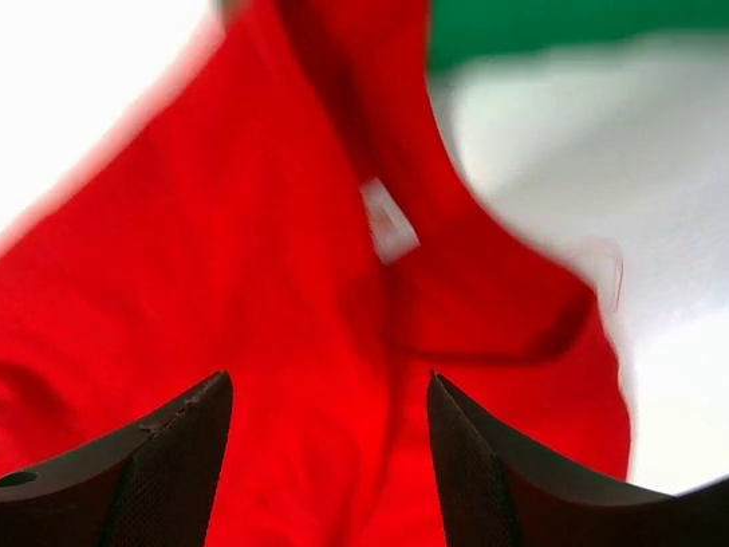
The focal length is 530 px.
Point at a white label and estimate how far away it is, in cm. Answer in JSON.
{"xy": [394, 235], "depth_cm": 20.8}
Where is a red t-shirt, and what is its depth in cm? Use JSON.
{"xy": [216, 251], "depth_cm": 22.6}
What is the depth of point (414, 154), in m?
0.198
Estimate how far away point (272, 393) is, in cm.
23.8
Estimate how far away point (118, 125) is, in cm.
22.9
